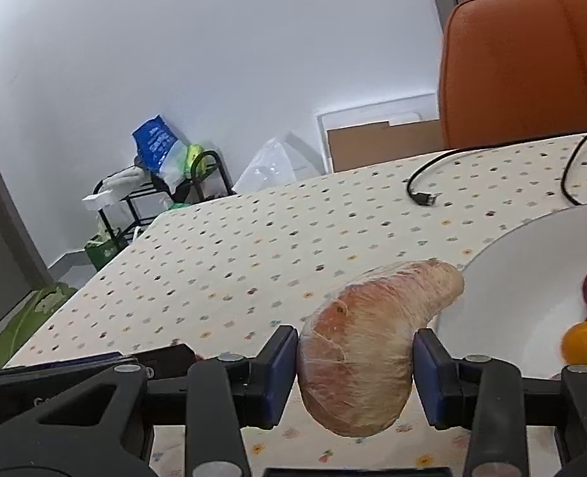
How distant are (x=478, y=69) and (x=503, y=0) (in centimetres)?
13.5

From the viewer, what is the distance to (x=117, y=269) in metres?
0.516

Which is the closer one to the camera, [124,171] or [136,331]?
[136,331]

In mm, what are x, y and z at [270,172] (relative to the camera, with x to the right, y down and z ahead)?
(-87, -240, 1732)

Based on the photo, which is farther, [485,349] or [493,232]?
[493,232]

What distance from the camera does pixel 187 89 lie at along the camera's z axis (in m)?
1.922

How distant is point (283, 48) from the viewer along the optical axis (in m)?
1.703

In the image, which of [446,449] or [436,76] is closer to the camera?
[446,449]

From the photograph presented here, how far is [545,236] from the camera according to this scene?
0.250m

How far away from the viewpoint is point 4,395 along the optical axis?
15.4cm

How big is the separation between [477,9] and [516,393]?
0.618 metres

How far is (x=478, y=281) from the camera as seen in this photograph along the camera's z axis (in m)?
0.238

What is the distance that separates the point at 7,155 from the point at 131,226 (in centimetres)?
97.4

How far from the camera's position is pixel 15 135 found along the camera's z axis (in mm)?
2425

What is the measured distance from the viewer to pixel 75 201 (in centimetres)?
249.7

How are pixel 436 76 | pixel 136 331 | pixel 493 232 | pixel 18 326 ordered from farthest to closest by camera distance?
pixel 18 326
pixel 436 76
pixel 136 331
pixel 493 232

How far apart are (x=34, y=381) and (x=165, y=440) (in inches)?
4.42

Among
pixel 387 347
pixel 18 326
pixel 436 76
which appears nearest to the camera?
pixel 387 347

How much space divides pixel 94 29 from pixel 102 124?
46.5 cm

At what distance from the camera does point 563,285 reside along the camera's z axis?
23.7 cm

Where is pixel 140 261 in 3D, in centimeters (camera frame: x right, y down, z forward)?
(-17.3, 2.6, 51.6)

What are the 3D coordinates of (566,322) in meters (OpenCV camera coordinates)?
(0.144, 0.046, 0.222)

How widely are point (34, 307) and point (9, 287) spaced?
25.4cm
